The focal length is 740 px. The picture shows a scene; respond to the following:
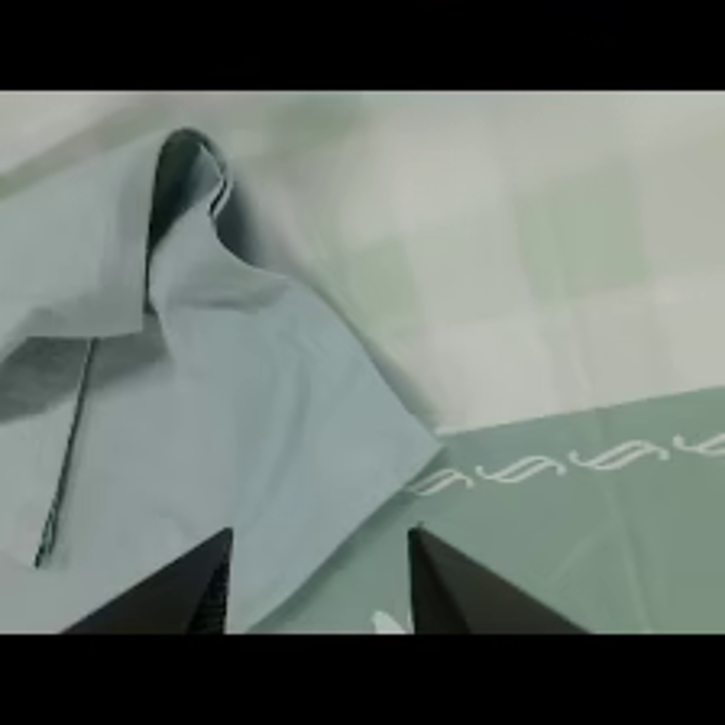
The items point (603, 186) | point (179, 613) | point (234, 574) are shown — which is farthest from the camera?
point (234, 574)

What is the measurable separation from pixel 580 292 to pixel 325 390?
110mm

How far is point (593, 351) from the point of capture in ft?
0.886

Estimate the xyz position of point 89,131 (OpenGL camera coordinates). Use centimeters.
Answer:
(-10.1, 12.1, -33.2)

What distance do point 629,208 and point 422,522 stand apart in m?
0.147

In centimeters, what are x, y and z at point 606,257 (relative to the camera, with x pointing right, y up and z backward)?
(10.2, 5.1, -25.9)

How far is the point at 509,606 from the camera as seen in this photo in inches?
5.64

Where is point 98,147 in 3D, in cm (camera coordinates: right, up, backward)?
(-9.6, 11.4, -33.1)

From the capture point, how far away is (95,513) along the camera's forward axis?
1.295 feet

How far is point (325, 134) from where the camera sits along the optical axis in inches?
11.22

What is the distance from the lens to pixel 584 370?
0.897ft

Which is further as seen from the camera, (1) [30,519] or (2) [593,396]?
(1) [30,519]

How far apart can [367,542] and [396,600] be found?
0.029 m

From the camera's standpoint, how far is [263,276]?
0.314 m

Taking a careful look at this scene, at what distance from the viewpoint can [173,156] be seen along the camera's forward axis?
0.313 meters

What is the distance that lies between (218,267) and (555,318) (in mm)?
142

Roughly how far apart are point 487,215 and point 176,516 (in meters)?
0.208

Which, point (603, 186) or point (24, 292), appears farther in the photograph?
point (24, 292)

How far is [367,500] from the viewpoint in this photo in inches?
12.72

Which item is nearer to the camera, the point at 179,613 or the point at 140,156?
the point at 179,613

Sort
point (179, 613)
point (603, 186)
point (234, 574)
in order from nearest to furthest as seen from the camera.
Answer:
point (179, 613) → point (603, 186) → point (234, 574)

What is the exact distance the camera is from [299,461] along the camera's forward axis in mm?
333

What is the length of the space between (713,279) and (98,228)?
0.252m
